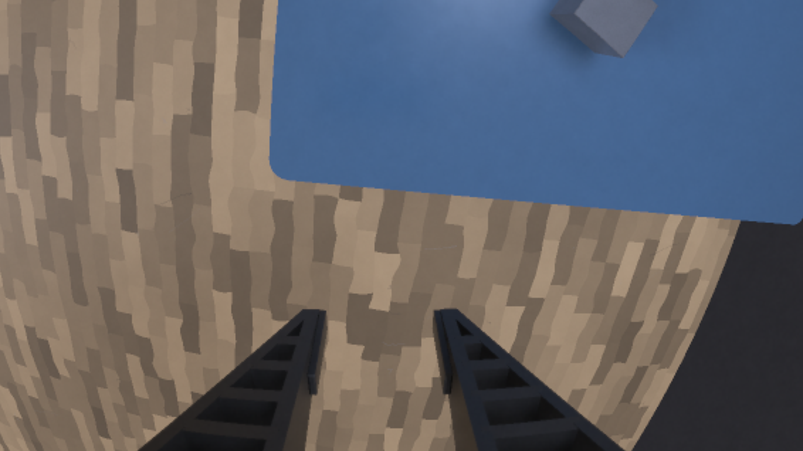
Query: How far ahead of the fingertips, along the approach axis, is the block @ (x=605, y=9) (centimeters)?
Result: 12.0 cm
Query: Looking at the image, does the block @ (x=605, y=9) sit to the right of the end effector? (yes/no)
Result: Yes
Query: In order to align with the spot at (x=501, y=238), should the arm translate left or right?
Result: Right
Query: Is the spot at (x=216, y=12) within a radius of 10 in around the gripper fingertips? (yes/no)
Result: Yes
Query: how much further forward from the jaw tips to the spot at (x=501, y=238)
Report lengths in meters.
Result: 0.159 m
